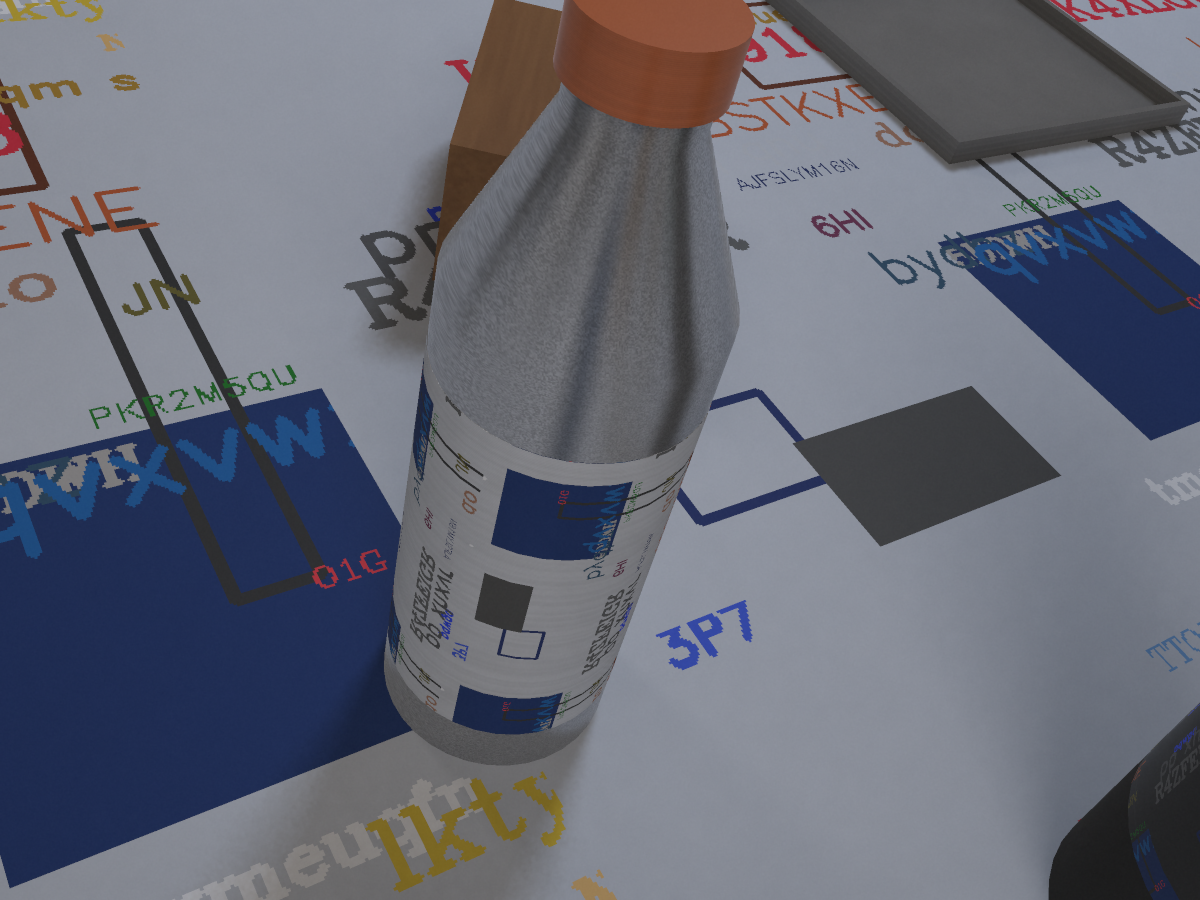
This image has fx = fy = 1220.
Which one is more in the foreground, pixel column 680, row 510 or the bottle at column 566, row 383? the bottle at column 566, row 383
Looking at this photo, what's the depth of pixel column 1044, row 61? 64.5 cm
camera to pixel column 444, row 790 distance pls 29.4 cm
